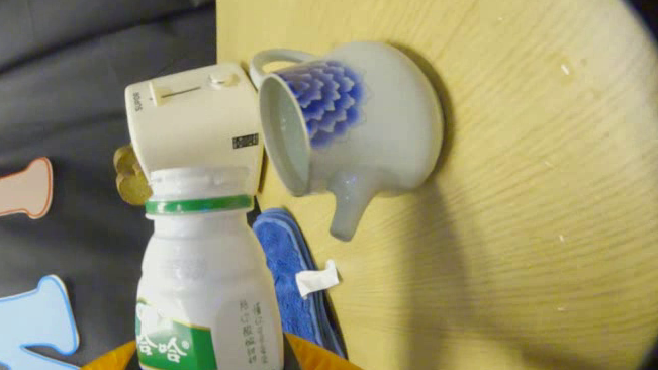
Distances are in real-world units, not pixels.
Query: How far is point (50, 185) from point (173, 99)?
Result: 38.1cm
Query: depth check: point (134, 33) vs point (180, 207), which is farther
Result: Point (134, 33)
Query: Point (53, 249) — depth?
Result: 37.6cm
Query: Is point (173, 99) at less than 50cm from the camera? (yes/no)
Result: Yes
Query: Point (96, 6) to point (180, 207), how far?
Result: 69.8cm
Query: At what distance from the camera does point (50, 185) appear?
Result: 42.8cm
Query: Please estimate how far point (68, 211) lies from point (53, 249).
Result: 8.1cm
